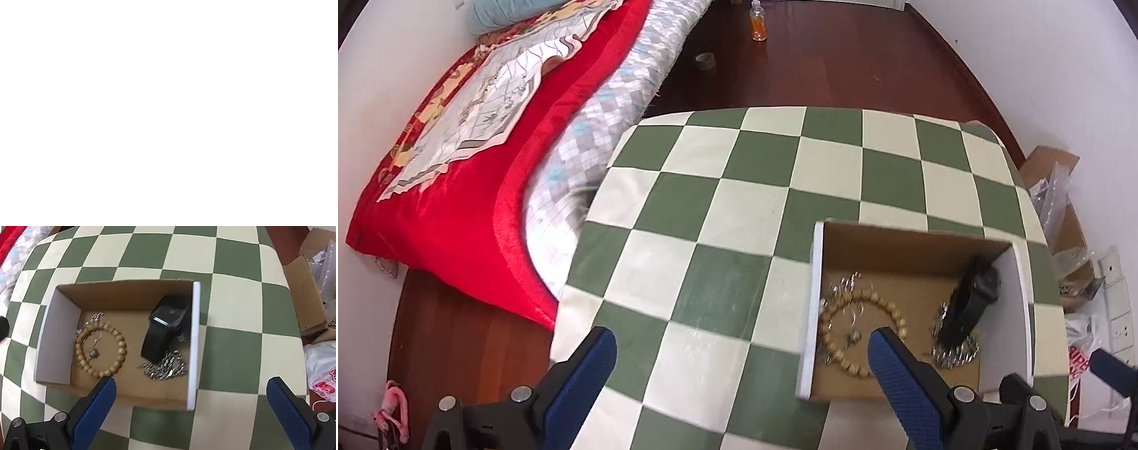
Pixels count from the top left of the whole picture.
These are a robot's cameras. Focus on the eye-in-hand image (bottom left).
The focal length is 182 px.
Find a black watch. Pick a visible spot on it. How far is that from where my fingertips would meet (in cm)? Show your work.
Where the fingertips would meet: at (192, 376), depth ≈ 12.9 cm
Black watch: at (162, 329), depth ≈ 17.2 cm
Forward = object depth - fingertip depth = 17.2 - 12.9 = 4.3 cm
Right of the fingertips ≈ -2.8 cm
Down from the fingertips ≈ -3.4 cm
Total distance = √(forward² + right² + down²) = √(4.3² + (-2.8)² + (-3.4)²) = 6.2 cm
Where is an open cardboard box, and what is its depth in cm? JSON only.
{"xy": [60, 332], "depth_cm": 18.6}
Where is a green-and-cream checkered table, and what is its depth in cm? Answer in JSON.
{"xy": [233, 349], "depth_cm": 21.7}
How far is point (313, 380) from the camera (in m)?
0.516
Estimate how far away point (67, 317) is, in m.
0.200
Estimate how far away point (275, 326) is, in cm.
22.5
